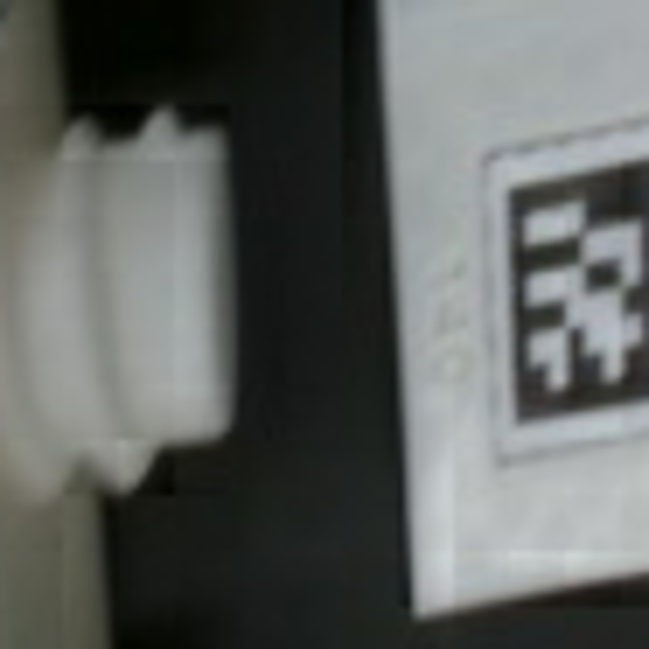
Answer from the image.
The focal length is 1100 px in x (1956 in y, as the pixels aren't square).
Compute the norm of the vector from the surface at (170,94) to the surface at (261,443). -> 3.4 cm
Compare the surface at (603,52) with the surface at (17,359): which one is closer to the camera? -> The surface at (17,359)
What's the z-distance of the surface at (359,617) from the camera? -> 17.6 cm
